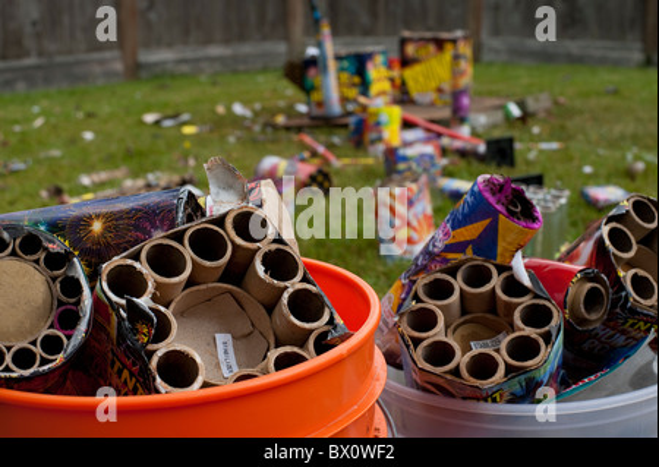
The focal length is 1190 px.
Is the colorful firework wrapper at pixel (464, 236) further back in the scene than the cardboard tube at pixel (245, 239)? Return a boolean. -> true
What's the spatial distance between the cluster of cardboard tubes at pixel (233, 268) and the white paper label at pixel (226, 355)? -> 6.2 cm
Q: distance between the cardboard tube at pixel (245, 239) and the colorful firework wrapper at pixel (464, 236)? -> 20.7 cm
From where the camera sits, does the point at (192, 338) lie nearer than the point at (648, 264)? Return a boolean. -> true
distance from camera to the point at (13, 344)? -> 74.9 cm
